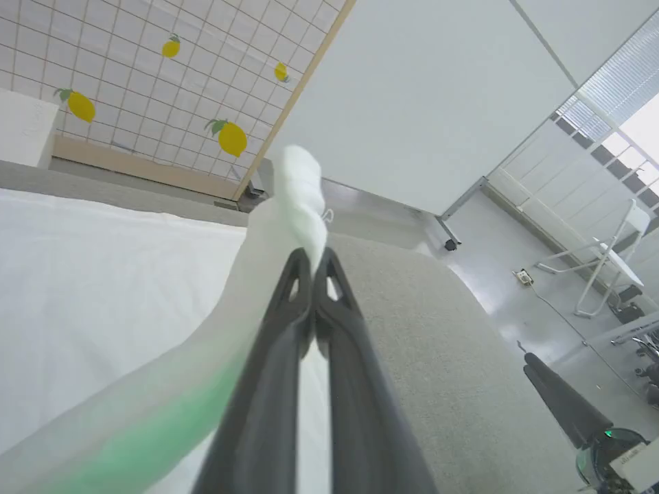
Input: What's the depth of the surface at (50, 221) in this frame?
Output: 262mm.
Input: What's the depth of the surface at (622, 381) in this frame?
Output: 2128mm.
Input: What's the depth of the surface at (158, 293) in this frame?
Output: 278mm.
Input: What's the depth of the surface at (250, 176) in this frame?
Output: 977mm.
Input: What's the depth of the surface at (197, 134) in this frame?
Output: 818mm.
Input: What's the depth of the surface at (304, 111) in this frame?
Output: 1090mm.
